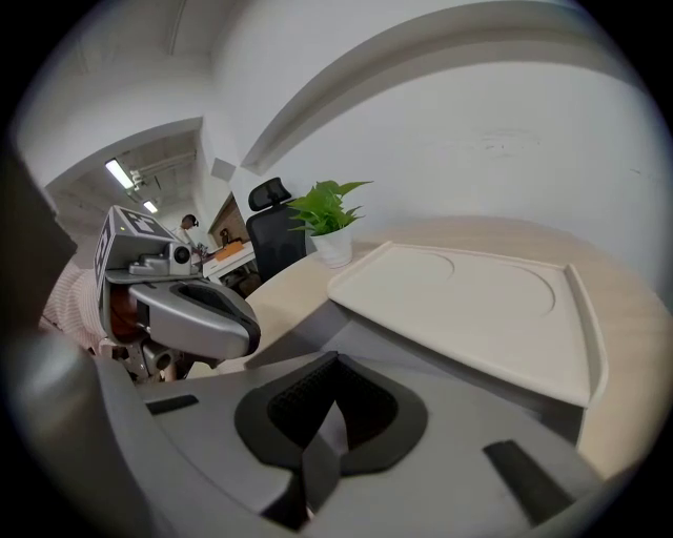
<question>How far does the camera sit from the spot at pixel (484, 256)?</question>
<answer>~14.8 centimeters.</answer>
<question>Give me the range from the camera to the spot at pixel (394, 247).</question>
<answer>~24.0 centimeters.</answer>
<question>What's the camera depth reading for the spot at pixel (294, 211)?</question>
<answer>~100.5 centimeters.</answer>
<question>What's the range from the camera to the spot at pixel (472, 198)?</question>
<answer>~48.0 centimeters.</answer>
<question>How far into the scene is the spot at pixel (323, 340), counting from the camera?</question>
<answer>~19.6 centimeters.</answer>
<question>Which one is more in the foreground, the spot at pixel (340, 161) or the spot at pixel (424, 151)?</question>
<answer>The spot at pixel (424, 151).</answer>
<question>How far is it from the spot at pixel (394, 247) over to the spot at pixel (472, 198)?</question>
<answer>~55.8 centimeters.</answer>
